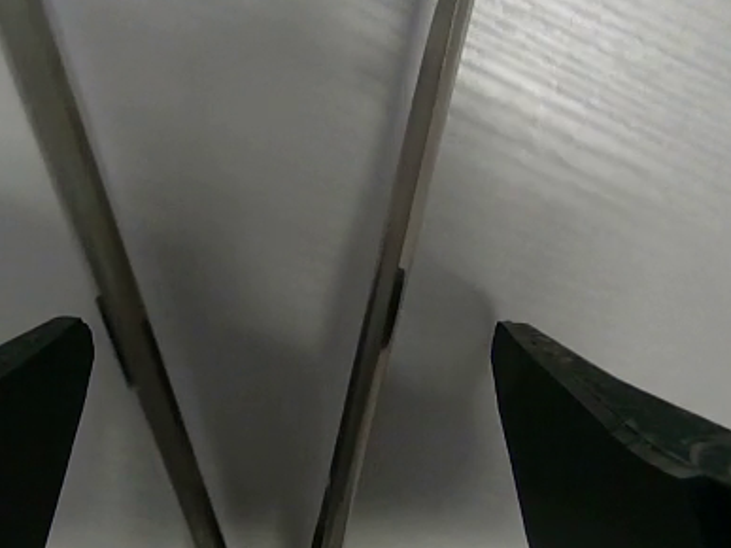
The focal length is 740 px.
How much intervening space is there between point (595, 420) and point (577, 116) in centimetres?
7.1

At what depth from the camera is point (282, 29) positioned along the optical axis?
0.138 metres

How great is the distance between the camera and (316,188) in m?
0.148

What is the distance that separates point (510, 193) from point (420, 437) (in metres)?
0.057

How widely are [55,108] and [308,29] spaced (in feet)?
0.169

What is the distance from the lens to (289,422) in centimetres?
16.4

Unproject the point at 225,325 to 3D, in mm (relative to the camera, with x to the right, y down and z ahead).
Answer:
(-30, 11, 156)

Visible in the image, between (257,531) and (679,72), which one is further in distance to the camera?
(257,531)

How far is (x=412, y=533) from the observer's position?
17.5 cm

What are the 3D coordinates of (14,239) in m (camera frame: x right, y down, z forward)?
(-0.072, -0.007, 0.148)

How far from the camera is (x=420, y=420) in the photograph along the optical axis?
0.166 metres

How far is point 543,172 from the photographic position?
0.492 feet

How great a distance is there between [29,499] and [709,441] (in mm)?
102

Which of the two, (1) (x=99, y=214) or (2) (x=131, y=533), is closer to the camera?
(1) (x=99, y=214)

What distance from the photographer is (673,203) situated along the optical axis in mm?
153

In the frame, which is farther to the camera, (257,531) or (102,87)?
(257,531)

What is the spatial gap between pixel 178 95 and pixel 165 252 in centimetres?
3.2

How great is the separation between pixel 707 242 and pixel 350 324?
0.247ft

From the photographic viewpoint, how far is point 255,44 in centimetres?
13.9

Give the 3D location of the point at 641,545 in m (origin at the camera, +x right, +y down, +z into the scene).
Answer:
(0.031, 0.030, 0.085)

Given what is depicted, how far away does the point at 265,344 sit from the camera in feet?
0.518
